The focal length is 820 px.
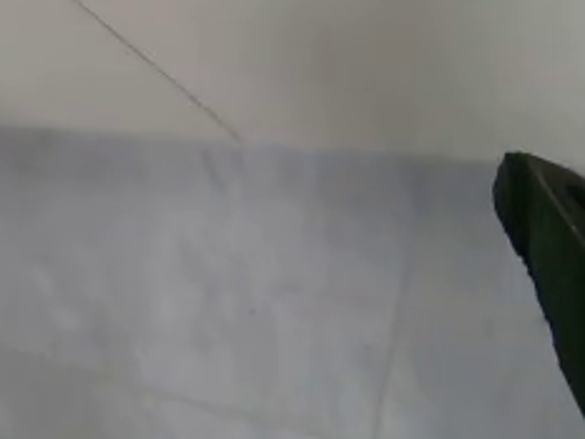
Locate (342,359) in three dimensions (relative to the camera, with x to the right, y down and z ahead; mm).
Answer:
(41, 121, 740)

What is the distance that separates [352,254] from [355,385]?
0.377 ft

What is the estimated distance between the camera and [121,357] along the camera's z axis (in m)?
0.82

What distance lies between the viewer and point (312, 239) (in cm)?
78.2

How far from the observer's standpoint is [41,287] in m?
0.88

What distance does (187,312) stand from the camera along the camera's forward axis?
808mm

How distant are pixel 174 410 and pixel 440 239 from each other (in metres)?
0.29

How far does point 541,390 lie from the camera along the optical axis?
0.68m

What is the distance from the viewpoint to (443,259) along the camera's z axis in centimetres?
73.5

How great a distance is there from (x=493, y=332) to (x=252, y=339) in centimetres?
20.8

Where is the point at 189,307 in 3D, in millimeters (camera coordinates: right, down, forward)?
(-101, 86, 808)

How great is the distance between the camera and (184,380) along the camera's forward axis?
2.590 ft

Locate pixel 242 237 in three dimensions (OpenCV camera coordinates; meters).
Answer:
(-0.050, 0.017, 0.809)

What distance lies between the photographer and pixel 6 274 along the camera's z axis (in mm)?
896

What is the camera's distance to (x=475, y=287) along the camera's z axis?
0.72 metres
